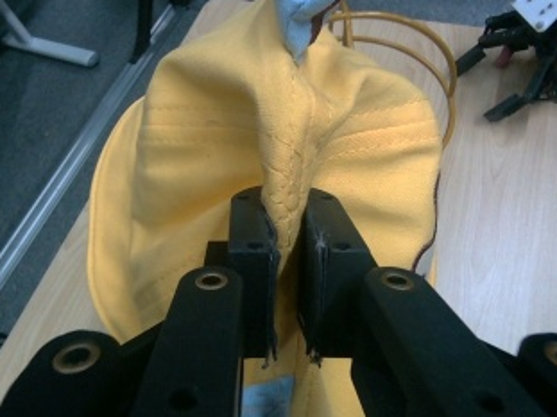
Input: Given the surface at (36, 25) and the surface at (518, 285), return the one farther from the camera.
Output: The more distant is the surface at (36, 25).
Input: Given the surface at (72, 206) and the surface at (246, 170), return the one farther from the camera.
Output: The more distant is the surface at (72, 206).
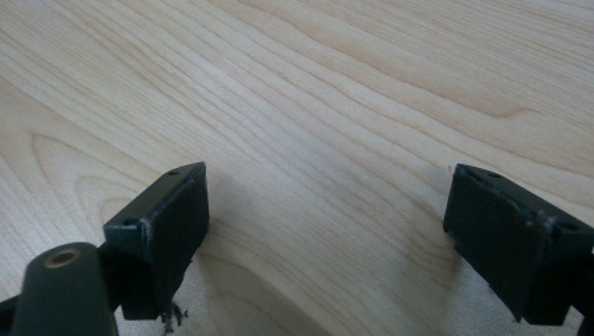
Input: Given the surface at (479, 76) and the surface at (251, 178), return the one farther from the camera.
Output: The more distant is the surface at (479, 76).
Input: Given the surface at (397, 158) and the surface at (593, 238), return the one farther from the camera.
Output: The more distant is the surface at (397, 158).
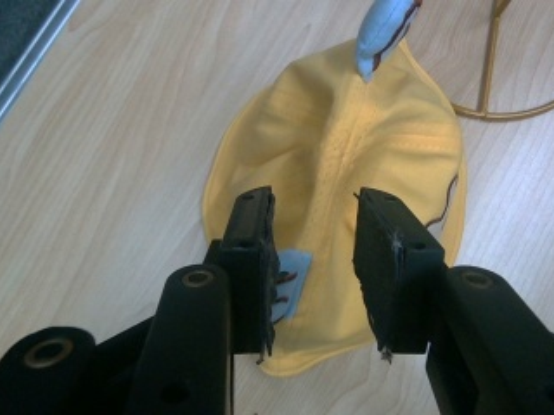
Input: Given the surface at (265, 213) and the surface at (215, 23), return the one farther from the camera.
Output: The more distant is the surface at (215, 23).
